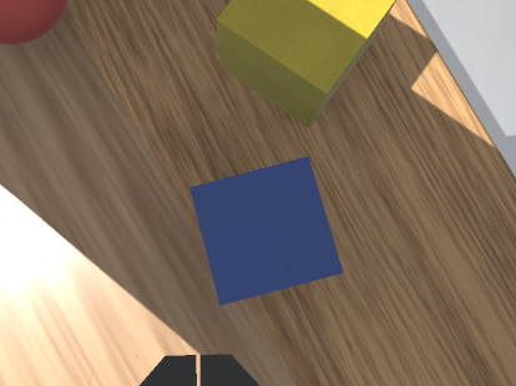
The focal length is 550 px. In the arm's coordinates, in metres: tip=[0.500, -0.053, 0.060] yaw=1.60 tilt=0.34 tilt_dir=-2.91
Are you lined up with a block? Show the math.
Block: pixel (266, 230)
Spot straight below the gripper: (212, 335)
Offset right in the picture ~ 0.018 m
Offset up in the picture ~ 0.033 m
Picture right, in the arm's axes = (cos(yaw), sin(yaw)) = (cos(1.60), sin(1.60)) = (-0.029, 1.000)
Picture up, in the arm's axes = (-sin(yaw), cos(yaw)) = (-1.000, -0.029)
Move = offset right * picture right + offset up * picture up = 0.018 * (-0.029, 1.000) + 0.033 * (-1.000, -0.029) = (-0.034, 0.017) m
Target = tip + move = (0.500, -0.053) + (-0.034, 0.017) = (0.466, -0.036) m
Length of the move = sqrt((-0.034)**2 + 0.017**2) = 0.038 m
Lined up (within 0.02 m)? 0.038 >= 0.02, so no
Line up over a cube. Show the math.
Cube: pixel (302, 23)
Spot straight below the gripper: (212, 335)
Offset right in the picture ~ 0.031 m
Offset up in the picture ~ 0.096 m
Picture right, in the arm's axes = (cos(yaw), sin(yaw)) = (cos(1.60), sin(1.60)) = (-0.029, 1.000)
Picture up, in the arm's axes = (-sin(yaw), cos(yaw)) = (-1.000, -0.029)
Move = offset right * picture right + offset up * picture up = 0.031 * (-0.029, 1.000) + 0.096 * (-1.000, -0.029) = (-0.097, 0.028) m
Target = tip + move = (0.500, -0.053) + (-0.097, 0.028) = (0.403, -0.025) m
Length of the move = sqrt((-0.097)**2 + 0.028**2) = 0.101 m
Lined up to begin with (within 0.02 m)? 0.101 >= 0.02, so no
